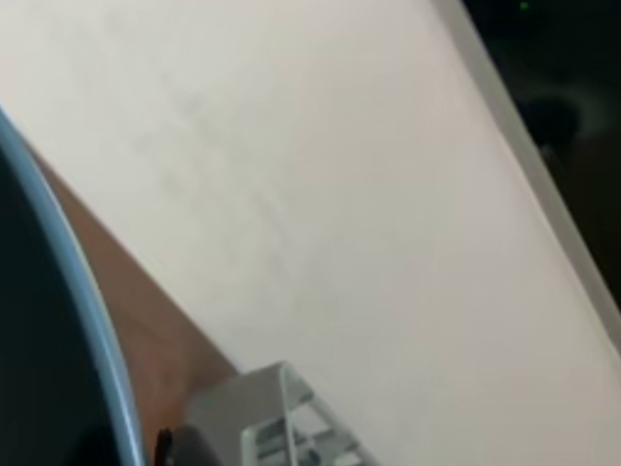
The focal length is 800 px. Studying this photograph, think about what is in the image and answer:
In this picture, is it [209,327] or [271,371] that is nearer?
[271,371]

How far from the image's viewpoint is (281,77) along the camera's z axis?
68.1cm

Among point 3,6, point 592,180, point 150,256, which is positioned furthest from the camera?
point 592,180

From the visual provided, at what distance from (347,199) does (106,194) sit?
22.6 cm

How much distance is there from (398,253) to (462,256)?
0.06m

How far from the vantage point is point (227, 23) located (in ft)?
2.11

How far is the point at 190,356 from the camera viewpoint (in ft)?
2.64

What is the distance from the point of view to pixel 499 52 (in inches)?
29.04

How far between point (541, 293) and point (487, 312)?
0.06m

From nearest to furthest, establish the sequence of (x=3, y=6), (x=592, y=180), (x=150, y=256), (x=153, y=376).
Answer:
(x=3, y=6) < (x=153, y=376) < (x=150, y=256) < (x=592, y=180)

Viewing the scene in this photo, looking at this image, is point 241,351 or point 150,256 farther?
point 241,351

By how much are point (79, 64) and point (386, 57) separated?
258mm

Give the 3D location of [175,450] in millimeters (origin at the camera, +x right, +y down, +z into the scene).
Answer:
(-14, 23, 84)

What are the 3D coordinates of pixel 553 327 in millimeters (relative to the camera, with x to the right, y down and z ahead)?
(247, 97, 916)

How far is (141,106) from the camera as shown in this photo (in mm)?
679

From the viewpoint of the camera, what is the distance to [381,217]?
0.79 metres

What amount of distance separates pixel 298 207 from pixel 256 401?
183 millimetres

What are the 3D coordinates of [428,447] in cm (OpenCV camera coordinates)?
(13.2, 25.4, 101.5)

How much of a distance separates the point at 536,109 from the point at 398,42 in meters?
0.17

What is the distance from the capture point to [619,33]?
0.75 metres

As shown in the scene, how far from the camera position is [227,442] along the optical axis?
27.45 inches

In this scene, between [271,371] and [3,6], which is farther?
[271,371]

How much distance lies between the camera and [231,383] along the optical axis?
743 mm
